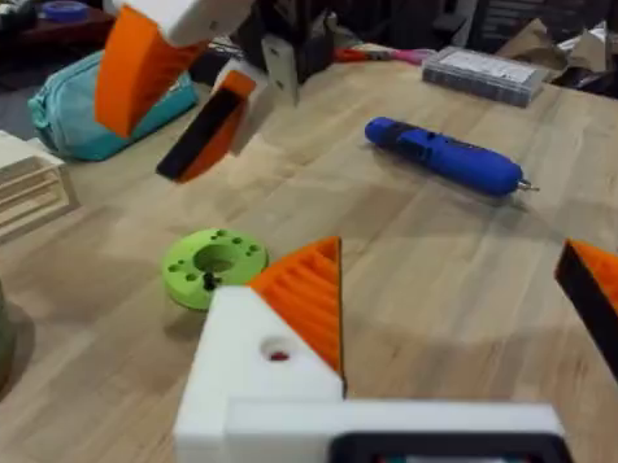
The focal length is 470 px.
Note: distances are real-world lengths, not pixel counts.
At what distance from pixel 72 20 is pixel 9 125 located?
348 mm

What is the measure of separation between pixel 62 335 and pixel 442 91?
2.213 ft

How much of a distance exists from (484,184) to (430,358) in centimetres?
24.8

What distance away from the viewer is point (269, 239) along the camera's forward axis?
464mm

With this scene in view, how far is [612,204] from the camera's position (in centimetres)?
53.1

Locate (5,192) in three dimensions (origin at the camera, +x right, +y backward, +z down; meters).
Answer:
(-0.281, -0.460, -0.036)

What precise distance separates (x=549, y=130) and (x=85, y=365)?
668mm

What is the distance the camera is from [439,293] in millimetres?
408

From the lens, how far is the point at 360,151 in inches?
24.23

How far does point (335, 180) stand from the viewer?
554 mm

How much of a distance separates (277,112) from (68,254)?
0.370 m

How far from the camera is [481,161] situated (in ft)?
1.710

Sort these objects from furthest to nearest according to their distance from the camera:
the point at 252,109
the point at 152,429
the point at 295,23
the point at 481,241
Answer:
the point at 481,241, the point at 252,109, the point at 152,429, the point at 295,23

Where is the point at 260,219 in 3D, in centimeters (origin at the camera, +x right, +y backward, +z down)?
(-4.9, -48.9, -1.2)

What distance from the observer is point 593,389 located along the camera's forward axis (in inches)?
13.03

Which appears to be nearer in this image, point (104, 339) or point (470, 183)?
point (104, 339)

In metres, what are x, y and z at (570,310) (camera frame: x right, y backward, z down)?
(0.226, -0.393, 0.068)

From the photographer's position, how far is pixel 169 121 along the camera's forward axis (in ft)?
2.186

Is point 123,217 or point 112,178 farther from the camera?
point 112,178

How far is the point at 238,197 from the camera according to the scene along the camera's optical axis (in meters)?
0.521

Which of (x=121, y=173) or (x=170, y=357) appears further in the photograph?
(x=121, y=173)

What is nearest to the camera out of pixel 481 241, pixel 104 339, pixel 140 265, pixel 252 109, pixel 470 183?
pixel 252 109

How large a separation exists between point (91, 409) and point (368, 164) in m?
0.400
